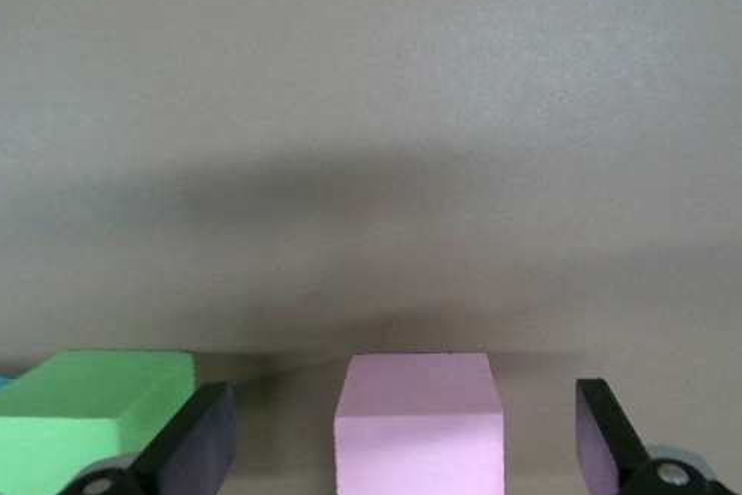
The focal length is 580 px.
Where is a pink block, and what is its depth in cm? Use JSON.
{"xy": [419, 431], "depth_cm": 21.0}
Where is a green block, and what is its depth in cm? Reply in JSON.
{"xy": [82, 417], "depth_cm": 20.7}
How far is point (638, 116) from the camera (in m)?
0.26
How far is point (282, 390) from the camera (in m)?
0.27
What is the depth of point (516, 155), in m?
0.26
